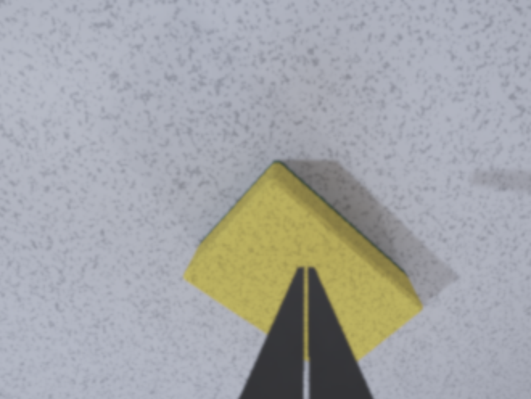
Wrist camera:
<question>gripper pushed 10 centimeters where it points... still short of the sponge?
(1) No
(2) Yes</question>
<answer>1</answer>
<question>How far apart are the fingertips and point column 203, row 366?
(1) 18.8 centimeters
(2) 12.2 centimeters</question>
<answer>1</answer>
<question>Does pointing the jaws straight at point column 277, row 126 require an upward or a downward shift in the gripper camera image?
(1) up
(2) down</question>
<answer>1</answer>
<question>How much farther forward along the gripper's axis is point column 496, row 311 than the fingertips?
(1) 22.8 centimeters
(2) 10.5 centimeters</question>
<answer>2</answer>
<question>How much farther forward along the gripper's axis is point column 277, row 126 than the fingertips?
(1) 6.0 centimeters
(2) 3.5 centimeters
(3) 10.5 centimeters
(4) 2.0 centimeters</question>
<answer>3</answer>
